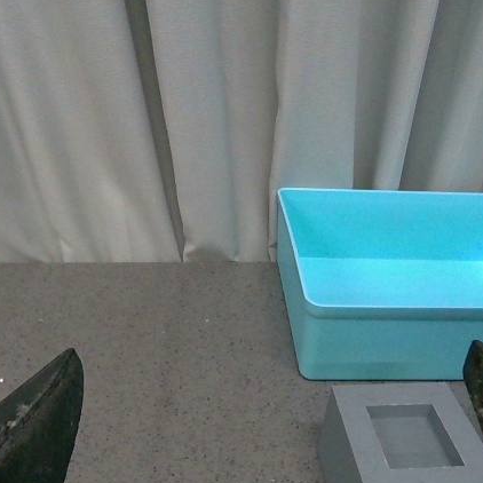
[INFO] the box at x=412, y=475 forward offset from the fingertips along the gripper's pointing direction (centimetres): 10.4
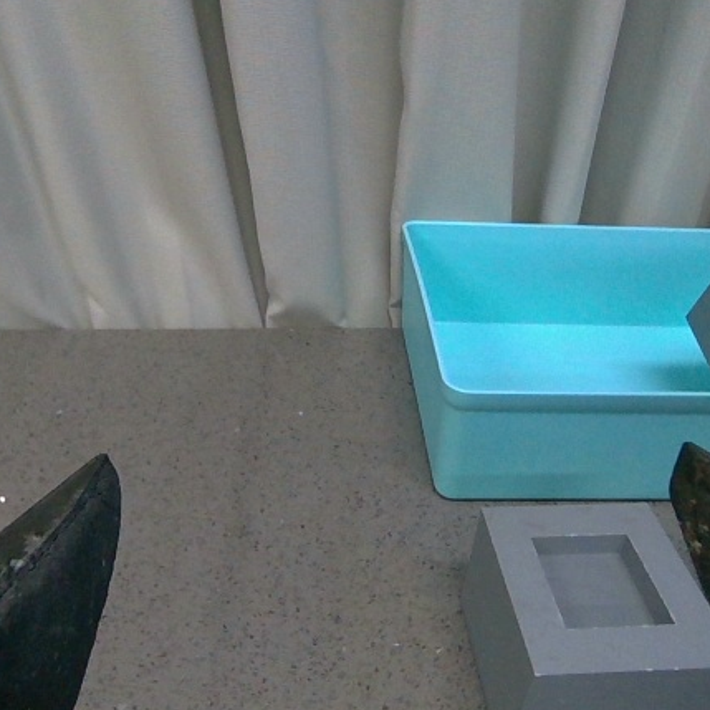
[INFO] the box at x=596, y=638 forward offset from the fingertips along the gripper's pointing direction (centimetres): 10.3
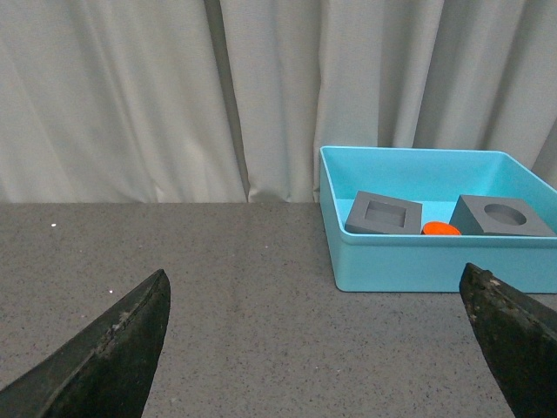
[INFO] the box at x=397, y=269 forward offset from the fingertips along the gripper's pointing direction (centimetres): 25.4
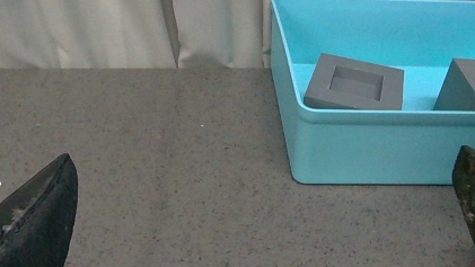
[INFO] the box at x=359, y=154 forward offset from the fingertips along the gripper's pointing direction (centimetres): 25.1
